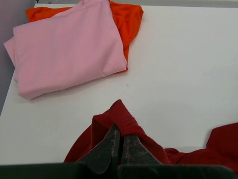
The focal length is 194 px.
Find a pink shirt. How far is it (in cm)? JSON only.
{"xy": [67, 47], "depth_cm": 40.9}
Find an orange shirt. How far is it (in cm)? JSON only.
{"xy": [129, 16], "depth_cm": 47.0}
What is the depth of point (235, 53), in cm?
45.6
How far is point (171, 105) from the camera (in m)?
0.416
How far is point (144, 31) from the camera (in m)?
0.486
